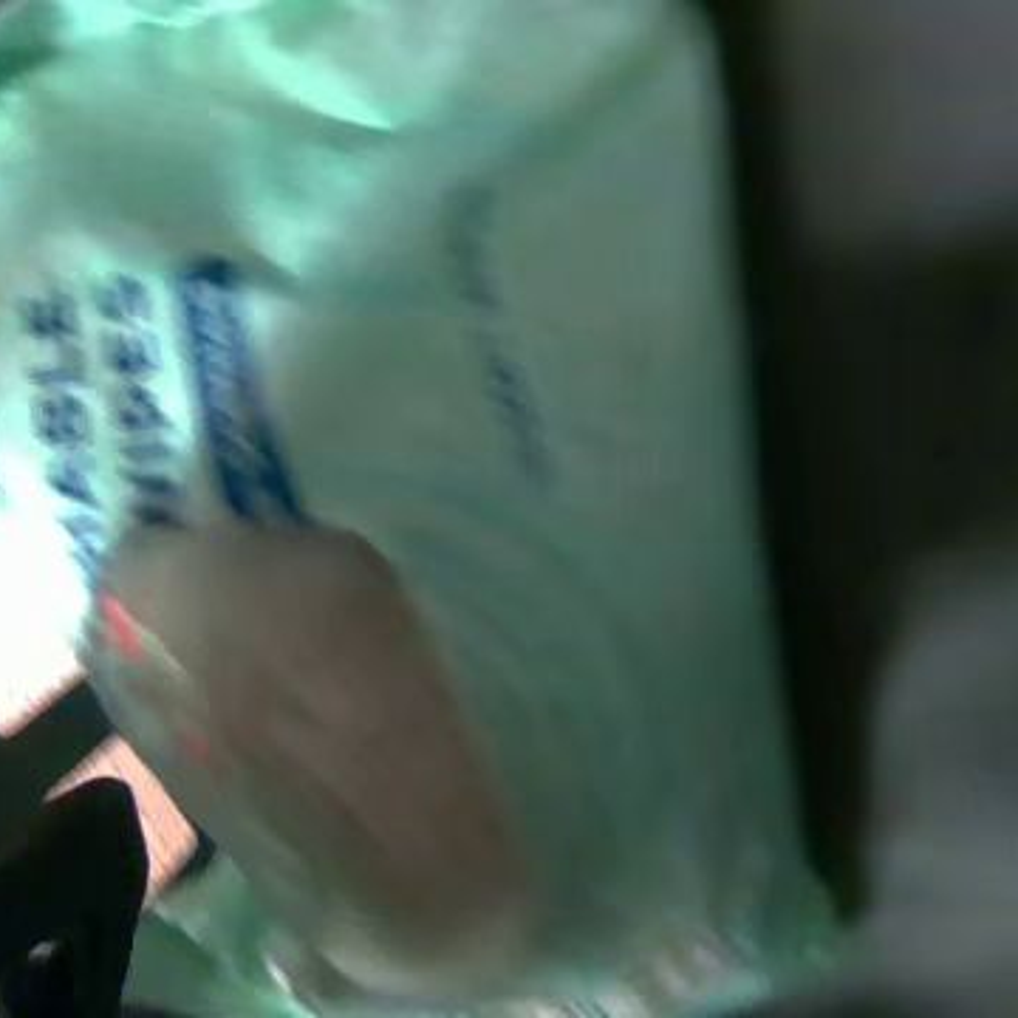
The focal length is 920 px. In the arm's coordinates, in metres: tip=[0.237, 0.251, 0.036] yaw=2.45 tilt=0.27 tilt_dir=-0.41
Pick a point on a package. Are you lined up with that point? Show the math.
Package: pixel (284, 250)
Going straight down, the gripper lands at: (567, 834)
Gap right in the picture ≈ -0.015 m
Gap up in the picture ≈ 0.062 m
Picture right, in the arm's axes = (cos(yaw), sin(yaw)) = (cos(2.45), sin(2.45)) = (-0.770, 0.638)
Picture up, in the arm's axes = (-sin(yaw), cos(yaw)) = (-0.638, -0.770)
Move = gap right × picture right + gap up × picture up = -0.015 × (-0.770, 0.638) + 0.062 × (-0.638, -0.770) = (-0.028, -0.057) m
Goal = tip + move = (0.237, 0.251) + (-0.028, -0.057) = (0.209, 0.194) m
Length of the move = √((-0.028)² + (-0.057)²) = 0.064 m
Lined up (within 0.02 m)? 0.064 ≥ 0.02, so no
